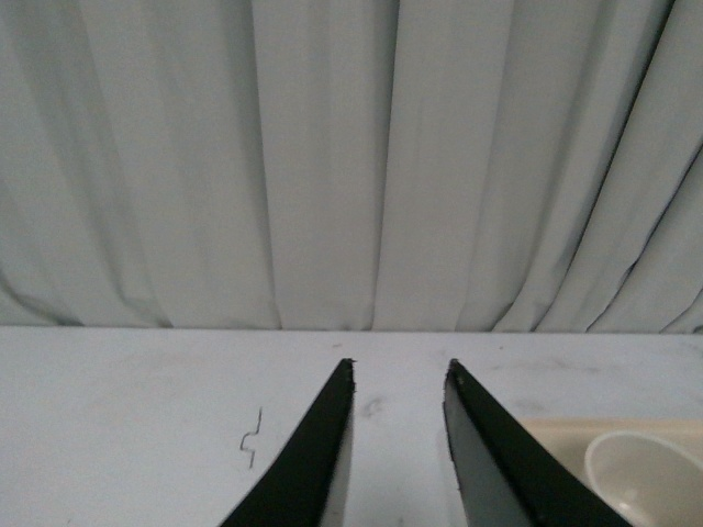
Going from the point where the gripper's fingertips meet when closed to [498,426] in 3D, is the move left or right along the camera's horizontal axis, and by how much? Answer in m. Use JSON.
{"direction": "right", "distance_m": 0.017}

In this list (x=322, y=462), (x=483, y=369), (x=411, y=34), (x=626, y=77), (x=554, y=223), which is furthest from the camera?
(x=483, y=369)

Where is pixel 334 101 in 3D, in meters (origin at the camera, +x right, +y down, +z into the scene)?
(-0.015, -0.150, 0.389)

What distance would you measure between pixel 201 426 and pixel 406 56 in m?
0.409

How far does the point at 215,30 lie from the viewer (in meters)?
0.365

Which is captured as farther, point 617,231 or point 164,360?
point 164,360

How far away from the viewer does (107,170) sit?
17.45 inches

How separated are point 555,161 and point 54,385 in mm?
607

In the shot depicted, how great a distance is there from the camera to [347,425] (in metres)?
0.080

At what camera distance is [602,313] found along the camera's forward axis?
1.861 feet

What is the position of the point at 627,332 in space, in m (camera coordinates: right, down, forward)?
(0.377, 0.085, 0.593)

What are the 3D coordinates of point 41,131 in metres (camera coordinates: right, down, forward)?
(-0.289, -0.129, 0.404)

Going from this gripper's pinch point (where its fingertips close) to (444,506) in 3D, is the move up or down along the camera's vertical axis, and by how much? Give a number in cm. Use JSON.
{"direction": "down", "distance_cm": 18.6}

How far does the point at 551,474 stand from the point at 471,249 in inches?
17.39

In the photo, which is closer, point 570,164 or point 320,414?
point 320,414

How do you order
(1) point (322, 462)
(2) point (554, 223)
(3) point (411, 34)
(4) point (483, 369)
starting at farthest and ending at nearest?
(4) point (483, 369), (2) point (554, 223), (3) point (411, 34), (1) point (322, 462)

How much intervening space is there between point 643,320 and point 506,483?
621mm

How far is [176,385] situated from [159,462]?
0.332ft

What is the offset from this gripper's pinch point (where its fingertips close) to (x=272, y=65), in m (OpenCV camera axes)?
(-0.076, -0.195, 0.269)

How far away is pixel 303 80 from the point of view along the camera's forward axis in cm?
37.9

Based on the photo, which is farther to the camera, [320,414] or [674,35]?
[674,35]

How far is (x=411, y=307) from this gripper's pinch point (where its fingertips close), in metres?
0.453

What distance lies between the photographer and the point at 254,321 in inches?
22.51

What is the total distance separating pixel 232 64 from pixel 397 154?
0.548ft

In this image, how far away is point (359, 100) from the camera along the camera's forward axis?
38.9 cm

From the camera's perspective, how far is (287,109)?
39.3cm

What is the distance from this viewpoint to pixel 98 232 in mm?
478
